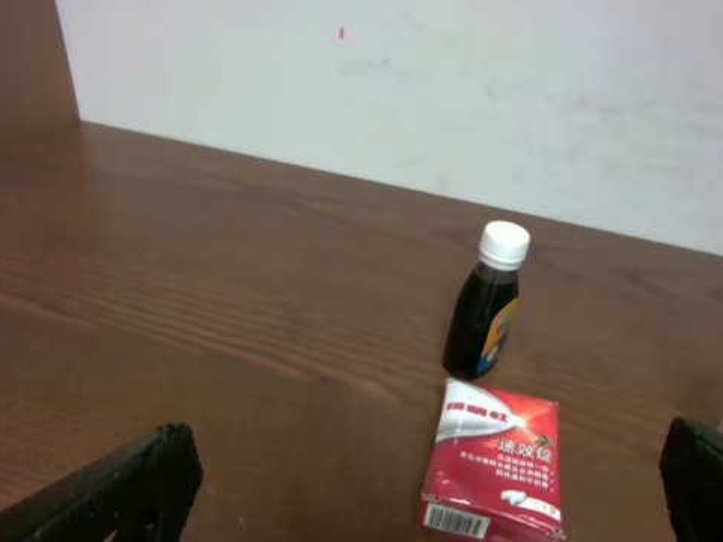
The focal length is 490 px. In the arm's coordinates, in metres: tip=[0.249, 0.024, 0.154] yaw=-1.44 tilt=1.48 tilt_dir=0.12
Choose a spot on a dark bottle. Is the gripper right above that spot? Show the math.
Dark bottle: at (490, 307)
Where the gripper would land: below the image
Gap right in the image: about 0.065 m
Gap up in the image: about 0.199 m
Image right, in the arm's axes = (cos(yaw), sin(yaw)) = (cos(-1.44), sin(-1.44)) = (0.130, -0.991)
Image up, in the arm's axes = (-sin(yaw), cos(yaw)) = (0.991, 0.130)
Move = gap right * image right + gap up * image up = 0.065 * (0.130, -0.991) + 0.199 * (0.991, 0.130) = (0.206, -0.039) m
Goal = tip + move = (0.249, 0.024) + (0.206, -0.039) = (0.455, -0.015) m
Distance to move = sqrt(0.206^2 + (-0.039)^2) = 0.210 m
Lined up (within 0.02 m)? 0.210 >= 0.02, so no
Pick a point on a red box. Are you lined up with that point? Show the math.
Red box: at (494, 470)
Where the gripper would land: below the image
Gap right in the image: about 0.062 m
Gap up in the image: about 0.096 m
Image right, in the arm's axes = (cos(yaw), sin(yaw)) = (cos(-1.44), sin(-1.44)) = (0.130, -0.991)
Image up, in the arm's axes = (-sin(yaw), cos(yaw)) = (0.991, 0.130)
Move = gap right * image right + gap up * image up = 0.062 * (0.130, -0.991) + 0.096 * (0.991, 0.130) = (0.103, -0.049) m
Goal = tip + move = (0.249, 0.024) + (0.103, -0.049) = (0.352, -0.025) m
Distance to move = sqrt(0.103^2 + (-0.049)^2) = 0.114 m
Lined up (within 0.02 m)? 0.114 >= 0.02, so no
